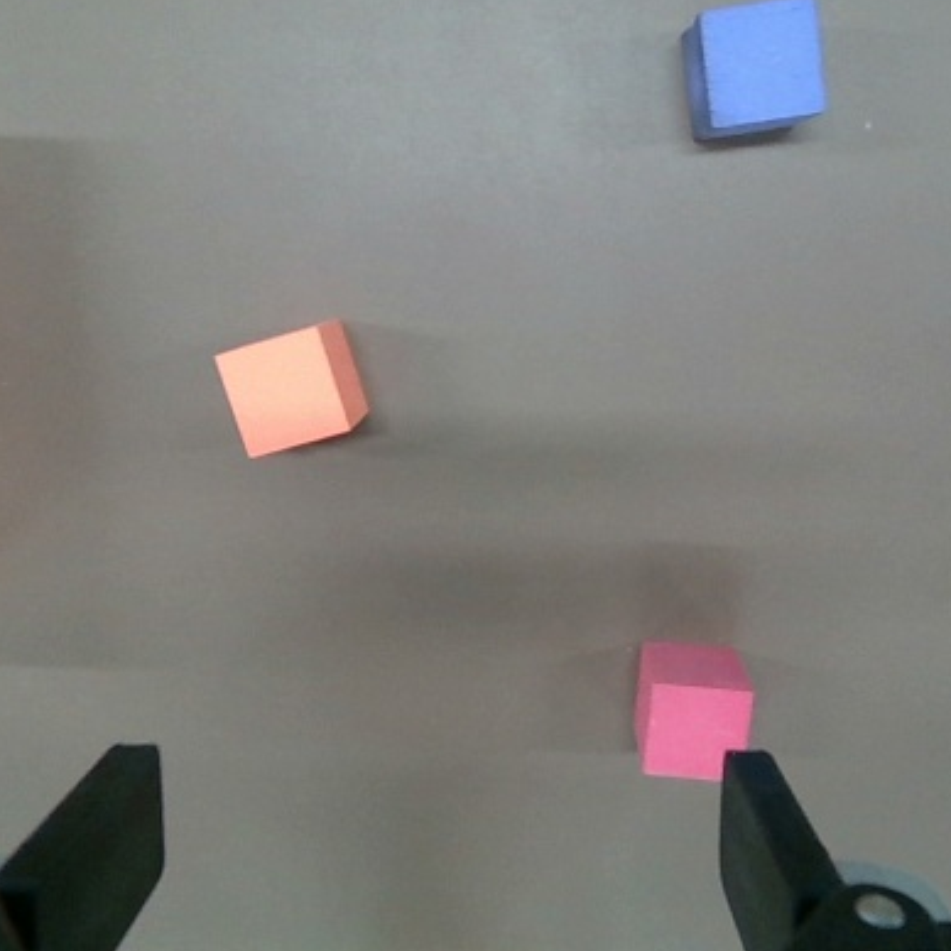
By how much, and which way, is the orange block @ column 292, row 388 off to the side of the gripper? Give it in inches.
4.2 in to the left
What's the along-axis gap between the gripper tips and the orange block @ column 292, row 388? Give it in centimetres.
roughly 35.9 cm
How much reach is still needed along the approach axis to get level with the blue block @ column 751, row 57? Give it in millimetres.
roughly 334 mm
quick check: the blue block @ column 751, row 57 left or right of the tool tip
right
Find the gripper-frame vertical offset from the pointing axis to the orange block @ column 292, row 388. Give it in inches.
1.7 in up
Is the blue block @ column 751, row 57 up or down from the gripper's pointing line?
up
